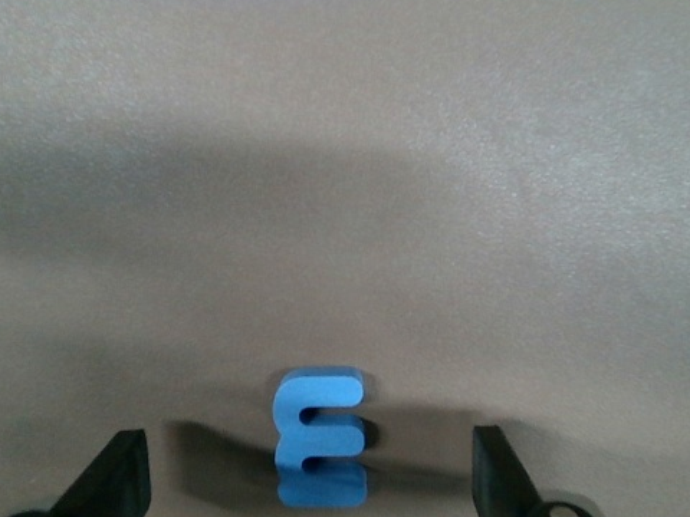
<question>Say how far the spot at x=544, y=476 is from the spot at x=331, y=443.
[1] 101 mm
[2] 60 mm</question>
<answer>[2] 60 mm</answer>
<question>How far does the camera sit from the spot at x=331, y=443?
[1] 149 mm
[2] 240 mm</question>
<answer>[1] 149 mm</answer>
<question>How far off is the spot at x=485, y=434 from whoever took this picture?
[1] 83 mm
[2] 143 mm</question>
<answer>[2] 143 mm</answer>
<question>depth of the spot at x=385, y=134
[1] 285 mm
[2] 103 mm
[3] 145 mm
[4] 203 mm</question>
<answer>[3] 145 mm</answer>
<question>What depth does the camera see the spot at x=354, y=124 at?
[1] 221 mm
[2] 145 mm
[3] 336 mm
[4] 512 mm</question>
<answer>[2] 145 mm</answer>
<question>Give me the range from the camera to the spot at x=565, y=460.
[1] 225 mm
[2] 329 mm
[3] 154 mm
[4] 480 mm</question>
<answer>[3] 154 mm</answer>
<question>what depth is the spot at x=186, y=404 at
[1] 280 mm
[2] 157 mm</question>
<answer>[2] 157 mm</answer>
